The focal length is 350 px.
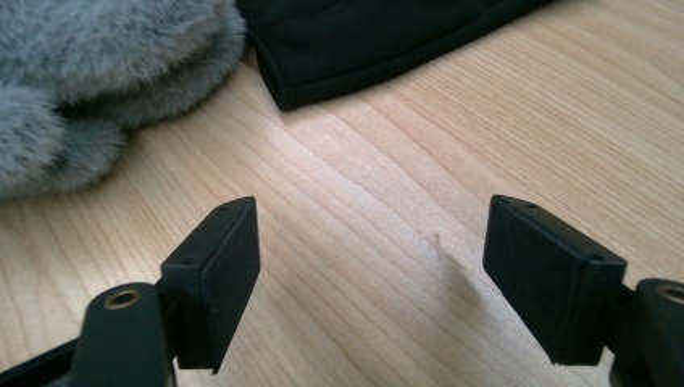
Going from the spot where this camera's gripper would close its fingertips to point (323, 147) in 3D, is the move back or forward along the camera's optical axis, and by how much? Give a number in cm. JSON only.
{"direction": "forward", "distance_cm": 2.6}

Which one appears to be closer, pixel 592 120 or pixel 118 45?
pixel 118 45

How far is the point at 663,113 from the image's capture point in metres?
0.145

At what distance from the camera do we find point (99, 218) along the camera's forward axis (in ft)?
0.410

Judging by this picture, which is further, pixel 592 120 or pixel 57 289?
pixel 592 120

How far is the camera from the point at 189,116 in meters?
0.146

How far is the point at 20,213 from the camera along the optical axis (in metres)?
0.126

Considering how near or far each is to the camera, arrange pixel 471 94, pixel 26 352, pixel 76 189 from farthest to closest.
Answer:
pixel 471 94, pixel 76 189, pixel 26 352

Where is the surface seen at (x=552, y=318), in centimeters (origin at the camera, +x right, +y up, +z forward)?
(4.2, -2.5, 6.9)

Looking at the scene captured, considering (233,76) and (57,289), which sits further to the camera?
(233,76)

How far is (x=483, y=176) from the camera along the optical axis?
0.433 feet

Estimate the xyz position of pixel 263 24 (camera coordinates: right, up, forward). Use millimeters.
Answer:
(-34, 73, 151)

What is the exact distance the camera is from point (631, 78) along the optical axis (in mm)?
154

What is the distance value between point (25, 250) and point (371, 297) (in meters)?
0.119

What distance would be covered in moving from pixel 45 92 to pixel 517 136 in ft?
0.552

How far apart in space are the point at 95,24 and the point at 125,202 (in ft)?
0.194

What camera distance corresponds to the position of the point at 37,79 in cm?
11.0

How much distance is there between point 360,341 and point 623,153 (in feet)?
0.408

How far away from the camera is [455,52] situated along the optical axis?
16.3 centimetres

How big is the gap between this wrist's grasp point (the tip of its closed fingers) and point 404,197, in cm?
2.2

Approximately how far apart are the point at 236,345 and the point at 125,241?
5.5 cm

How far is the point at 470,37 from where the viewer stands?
0.535ft

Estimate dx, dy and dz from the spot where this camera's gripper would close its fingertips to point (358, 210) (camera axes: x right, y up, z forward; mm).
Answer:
(-3, 0, 13)

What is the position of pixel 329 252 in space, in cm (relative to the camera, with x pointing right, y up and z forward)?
(-0.4, -2.0, 11.9)

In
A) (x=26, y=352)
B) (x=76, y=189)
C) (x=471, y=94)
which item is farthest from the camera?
(x=471, y=94)

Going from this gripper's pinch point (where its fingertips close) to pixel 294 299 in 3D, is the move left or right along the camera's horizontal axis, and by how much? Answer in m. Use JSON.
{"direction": "left", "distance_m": 0.024}

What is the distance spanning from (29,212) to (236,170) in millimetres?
75
